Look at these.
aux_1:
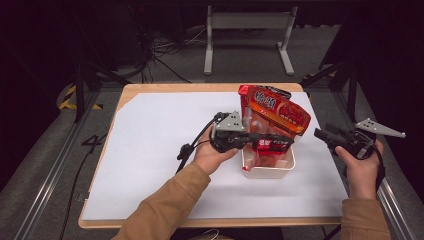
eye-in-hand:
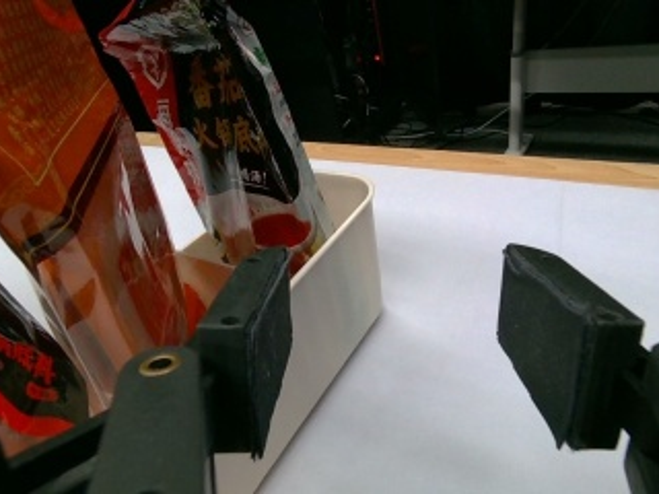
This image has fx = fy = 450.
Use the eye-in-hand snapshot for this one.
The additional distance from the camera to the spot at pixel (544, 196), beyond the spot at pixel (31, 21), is 22.8 cm.
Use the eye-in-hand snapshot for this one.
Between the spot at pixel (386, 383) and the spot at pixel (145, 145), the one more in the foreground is the spot at pixel (386, 383).
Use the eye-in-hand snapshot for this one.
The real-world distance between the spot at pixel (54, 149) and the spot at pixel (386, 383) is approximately 19.6 cm.
